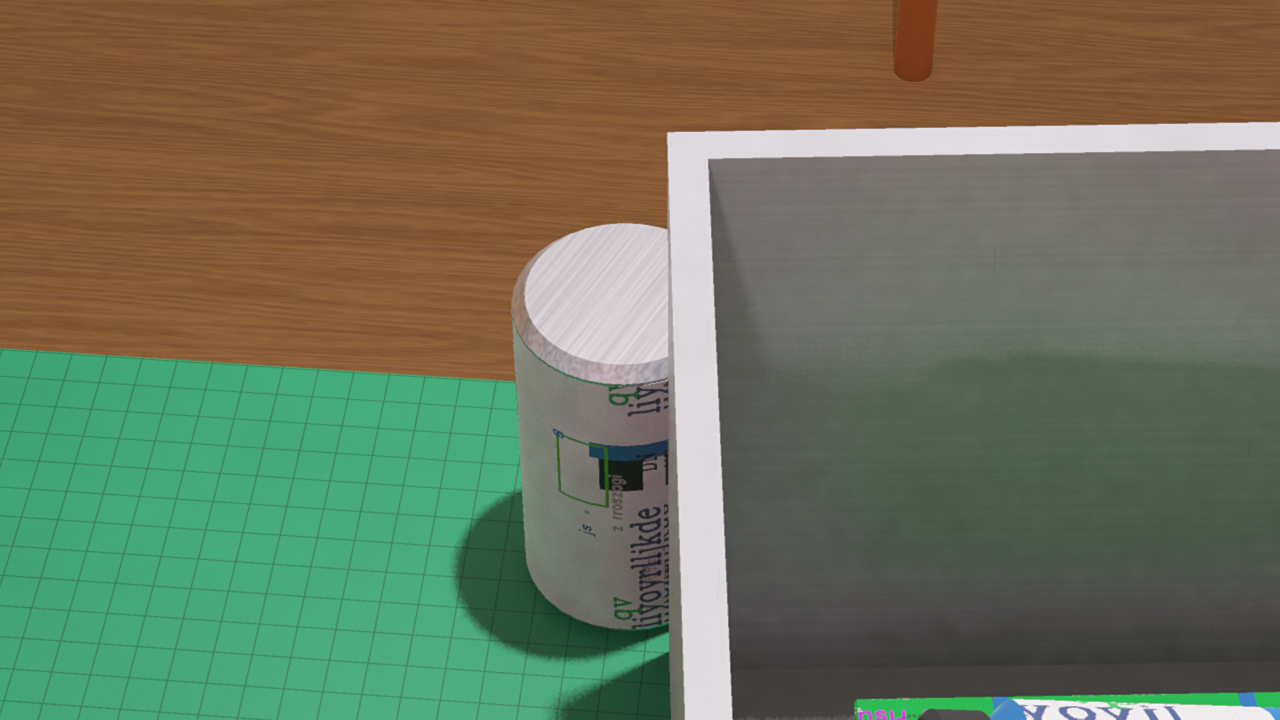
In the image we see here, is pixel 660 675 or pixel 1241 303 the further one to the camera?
pixel 660 675

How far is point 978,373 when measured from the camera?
833mm

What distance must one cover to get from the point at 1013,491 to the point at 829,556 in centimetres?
6.0

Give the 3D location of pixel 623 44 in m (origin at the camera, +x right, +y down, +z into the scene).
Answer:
(-0.012, -0.231, 2.192)

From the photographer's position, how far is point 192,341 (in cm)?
199.1

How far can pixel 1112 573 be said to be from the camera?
89.9 centimetres

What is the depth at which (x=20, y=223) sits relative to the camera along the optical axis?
6.789 ft

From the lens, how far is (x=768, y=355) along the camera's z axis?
0.827m

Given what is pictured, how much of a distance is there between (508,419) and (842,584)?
15.7 centimetres

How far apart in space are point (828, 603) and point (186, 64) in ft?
4.472

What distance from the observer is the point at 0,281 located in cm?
203.1

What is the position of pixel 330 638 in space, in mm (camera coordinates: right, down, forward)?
(-98, 88, 945)

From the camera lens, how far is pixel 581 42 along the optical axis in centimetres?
219.4

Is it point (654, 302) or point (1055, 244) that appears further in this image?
point (654, 302)

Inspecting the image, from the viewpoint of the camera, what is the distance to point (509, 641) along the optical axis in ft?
3.094

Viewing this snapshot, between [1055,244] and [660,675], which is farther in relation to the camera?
[660,675]

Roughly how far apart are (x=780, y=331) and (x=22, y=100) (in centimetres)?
143.2

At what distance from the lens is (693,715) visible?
0.651 metres

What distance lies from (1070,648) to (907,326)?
0.513 feet

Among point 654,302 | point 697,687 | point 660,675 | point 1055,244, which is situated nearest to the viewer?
point 697,687

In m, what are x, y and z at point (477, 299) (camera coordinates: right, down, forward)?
(-0.109, -0.041, 2.015)

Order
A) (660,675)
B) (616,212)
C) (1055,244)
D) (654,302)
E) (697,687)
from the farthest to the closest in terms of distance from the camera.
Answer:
(616,212), (660,675), (654,302), (1055,244), (697,687)

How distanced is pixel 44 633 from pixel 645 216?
1.153 m
